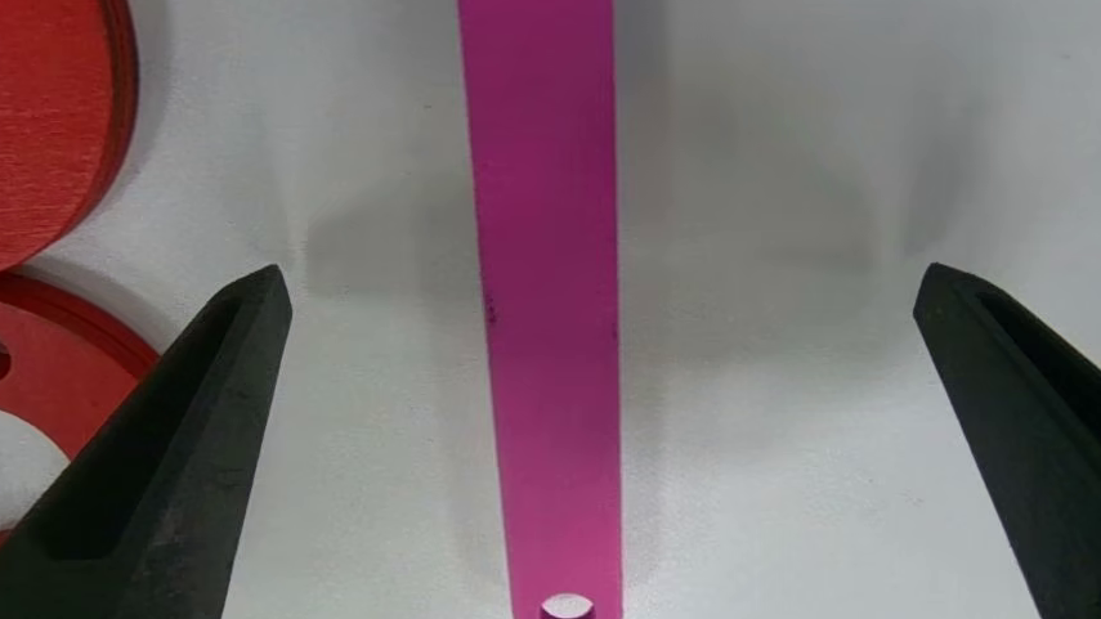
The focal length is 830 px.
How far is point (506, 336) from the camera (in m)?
0.125
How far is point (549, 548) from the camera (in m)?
0.141
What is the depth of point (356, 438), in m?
0.143
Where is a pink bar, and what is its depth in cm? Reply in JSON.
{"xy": [549, 258], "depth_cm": 11.9}
